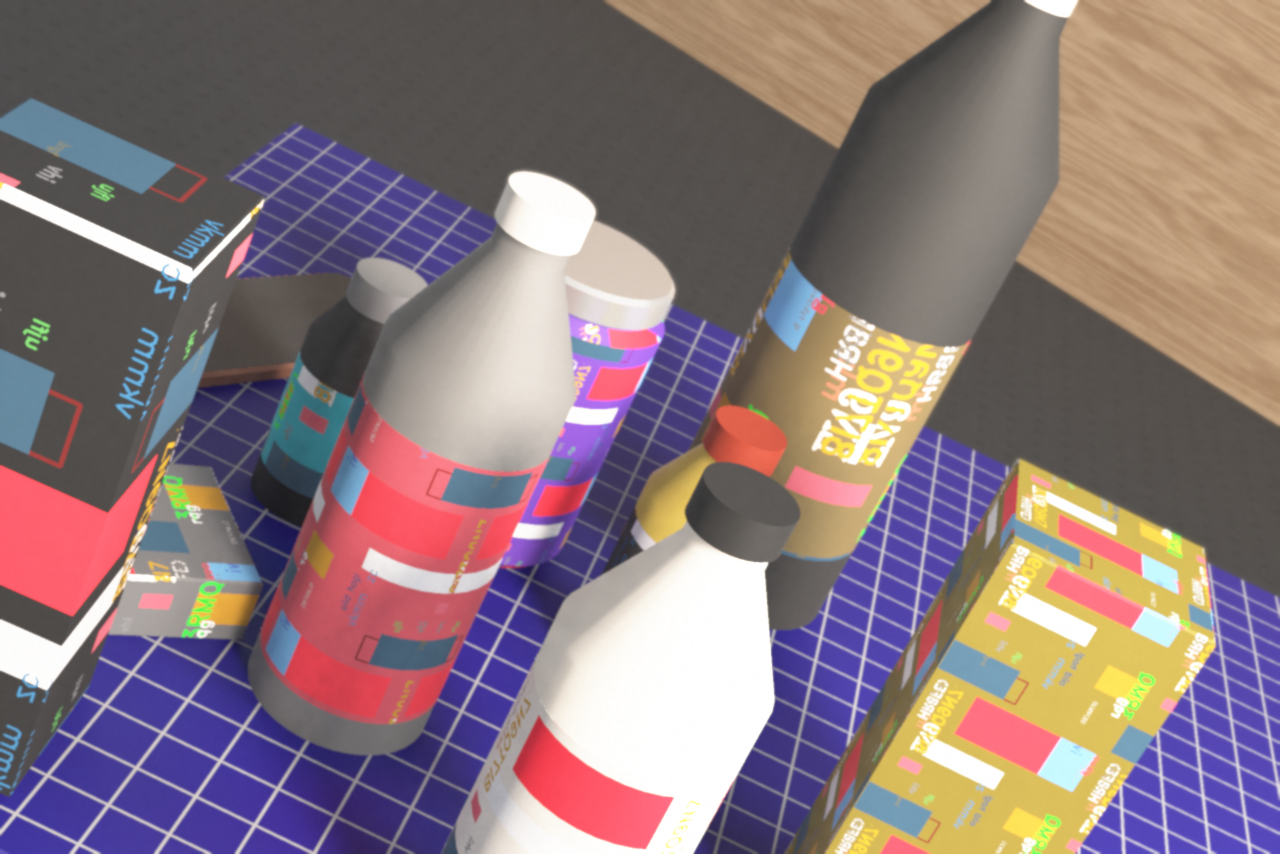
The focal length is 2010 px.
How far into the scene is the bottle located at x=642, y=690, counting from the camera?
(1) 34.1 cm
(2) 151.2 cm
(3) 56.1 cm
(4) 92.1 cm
3
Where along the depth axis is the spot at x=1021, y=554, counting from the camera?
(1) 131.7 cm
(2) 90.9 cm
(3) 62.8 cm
3
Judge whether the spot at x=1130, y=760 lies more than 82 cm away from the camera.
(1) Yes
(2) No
2
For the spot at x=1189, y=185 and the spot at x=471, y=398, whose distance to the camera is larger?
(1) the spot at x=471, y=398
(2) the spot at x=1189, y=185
2
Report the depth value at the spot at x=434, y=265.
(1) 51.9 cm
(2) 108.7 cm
2
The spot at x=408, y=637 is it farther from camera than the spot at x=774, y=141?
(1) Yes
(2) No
2
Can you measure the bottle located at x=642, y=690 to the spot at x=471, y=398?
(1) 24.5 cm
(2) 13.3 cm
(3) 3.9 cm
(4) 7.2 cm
2
